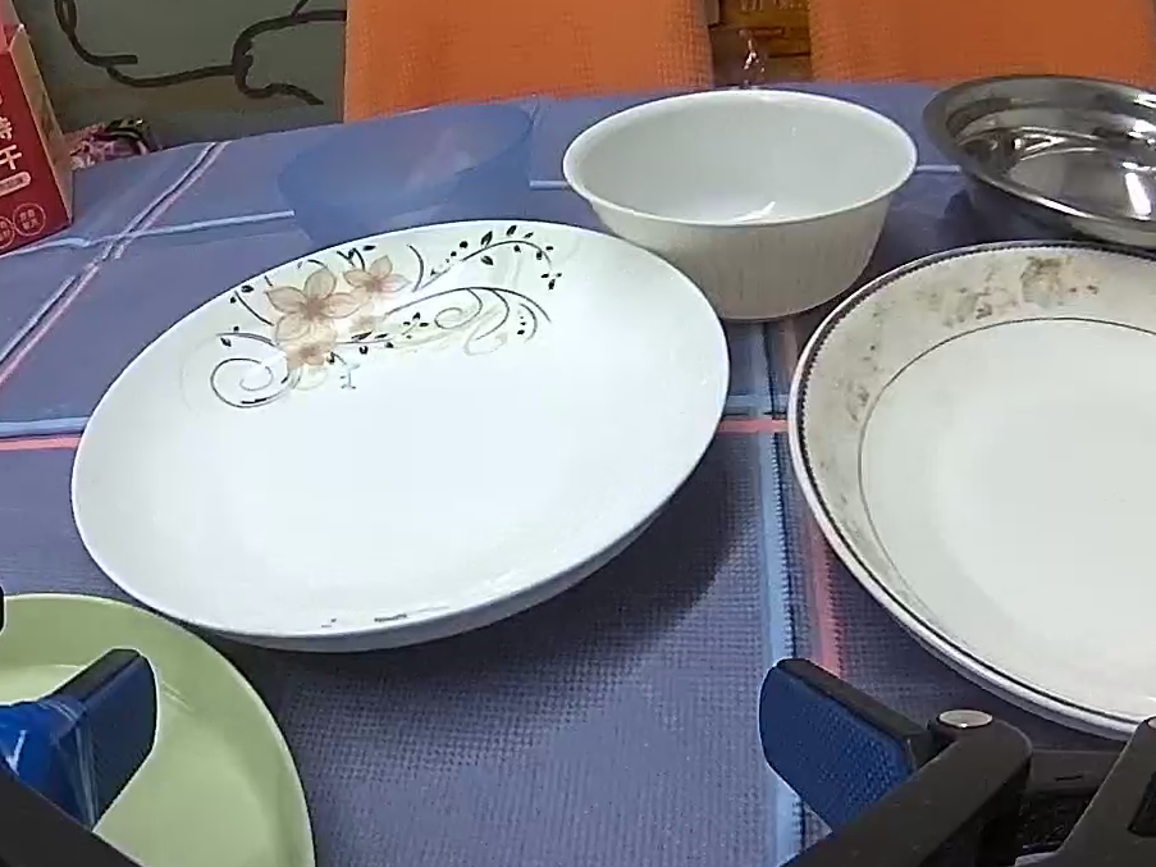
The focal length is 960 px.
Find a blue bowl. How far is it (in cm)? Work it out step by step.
Position in the image: (330, 173)
Opposite edges: (281, 193), (527, 155)
Span in the image = sqrt((527 - 281)**2 + (193 - 155)**2) = 249 px
Real span ~ 9.4 cm
Depth = focal length * real span / span in the image = 960 * 9.4 / 249 = 36.2 cm
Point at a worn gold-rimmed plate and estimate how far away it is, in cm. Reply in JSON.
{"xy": [1113, 479], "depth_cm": 20.1}
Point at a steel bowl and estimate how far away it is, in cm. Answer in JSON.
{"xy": [1056, 156], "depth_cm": 30.3}
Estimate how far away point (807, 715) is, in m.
0.112
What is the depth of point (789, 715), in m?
0.118
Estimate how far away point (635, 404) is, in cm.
25.0
